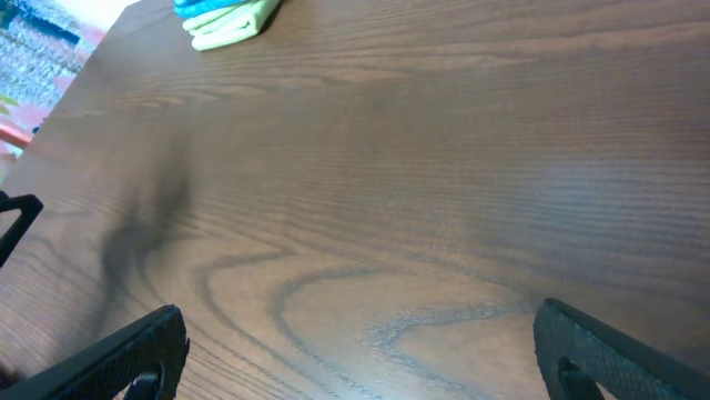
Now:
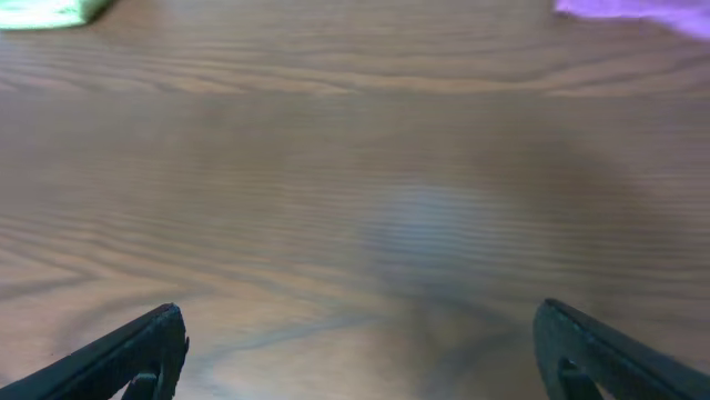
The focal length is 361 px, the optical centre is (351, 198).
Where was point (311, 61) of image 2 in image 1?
[472, 34]
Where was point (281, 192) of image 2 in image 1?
[453, 173]
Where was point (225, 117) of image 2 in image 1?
[389, 102]
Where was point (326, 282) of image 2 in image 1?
[511, 265]
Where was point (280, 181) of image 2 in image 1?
[450, 162]
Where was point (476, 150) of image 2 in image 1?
[702, 112]
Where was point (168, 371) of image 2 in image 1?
on the gripper
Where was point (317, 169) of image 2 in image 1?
[490, 148]
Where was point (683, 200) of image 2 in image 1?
out of view
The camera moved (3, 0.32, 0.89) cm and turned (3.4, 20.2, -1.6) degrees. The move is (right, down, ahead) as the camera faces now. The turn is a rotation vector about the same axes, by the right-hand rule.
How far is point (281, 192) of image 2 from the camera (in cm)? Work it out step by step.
Same point in image 1: (453, 173)
Lens distortion: small
With the camera's turn undone = (453, 173) rotated by (-3.4, -20.2, 1.6) degrees = (323, 196)
Shift in x = 323 - 281 = 42 px
Pixels from centre = 323 - 351 = -28 px
Depth = (focal length * move right - pixels from centre * move ahead) / shift = (361 * 3 - (-28) * 0.89) / 42 = (1083 - (-24.92)) / 42 = 1107.92 / 42 = 26.4 cm
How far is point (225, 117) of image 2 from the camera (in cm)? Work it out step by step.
Same point in image 1: (389, 102)
Lens distortion: small
With the camera's turn undone = (389, 102) rotated by (-3.4, -20.2, 1.6) degrees = (263, 122)
Shift in x = 263 - 225 = 38 px
Pixels from centre = 263 - 351 = -88 px
Depth = (focal length * move right - pixels from centre * move ahead) / shift = (361 * 3 - (-88) * 0.89) / 38 = (1083 - (-78.32)) / 38 = 1161.32 / 38 = 30.6 cm
